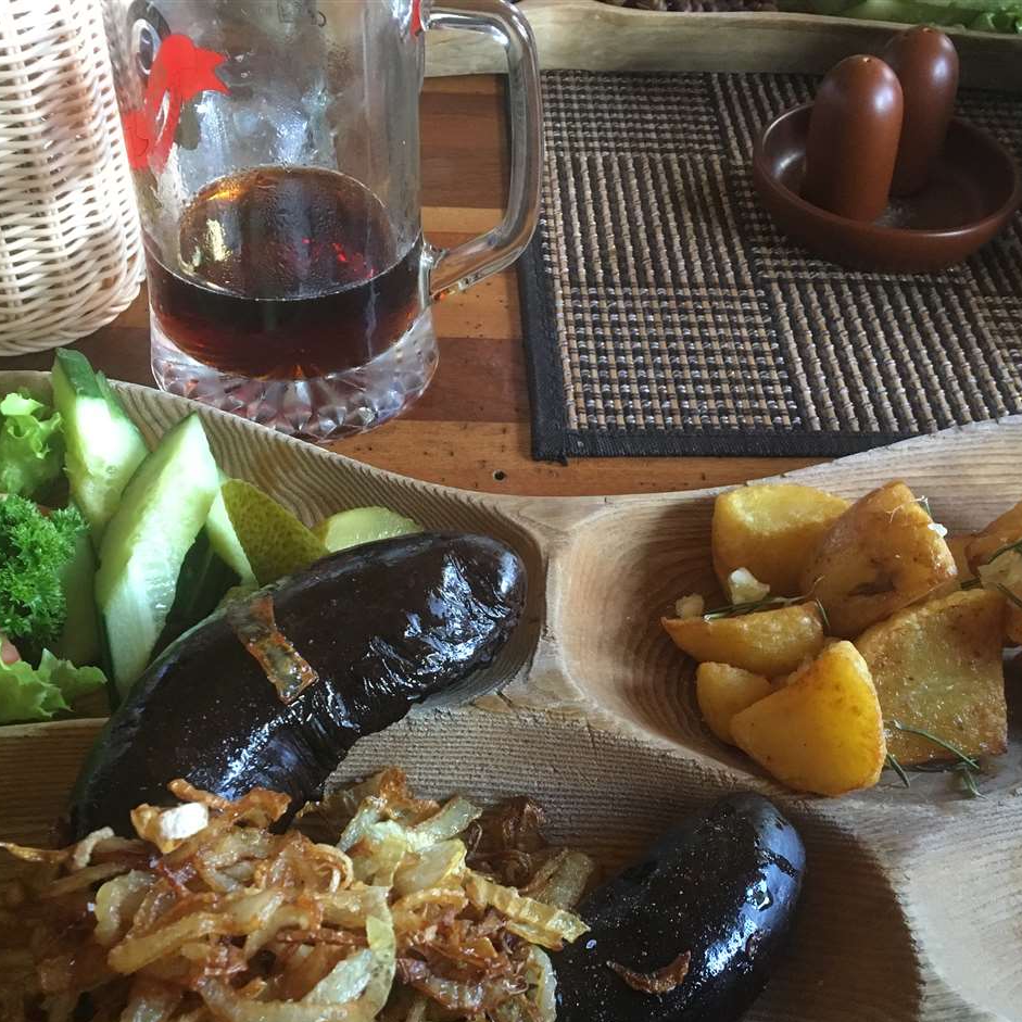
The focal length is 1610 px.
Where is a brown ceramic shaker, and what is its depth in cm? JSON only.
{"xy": [854, 139], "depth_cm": 59.4}
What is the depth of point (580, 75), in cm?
71.9
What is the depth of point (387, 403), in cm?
52.4
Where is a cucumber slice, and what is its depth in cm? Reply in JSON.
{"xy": [152, 546], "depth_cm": 41.6}
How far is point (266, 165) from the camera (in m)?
0.494
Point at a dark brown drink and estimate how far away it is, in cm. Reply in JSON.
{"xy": [286, 274], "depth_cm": 47.6}
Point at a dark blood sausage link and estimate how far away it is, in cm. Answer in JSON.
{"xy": [352, 653], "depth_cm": 38.7}
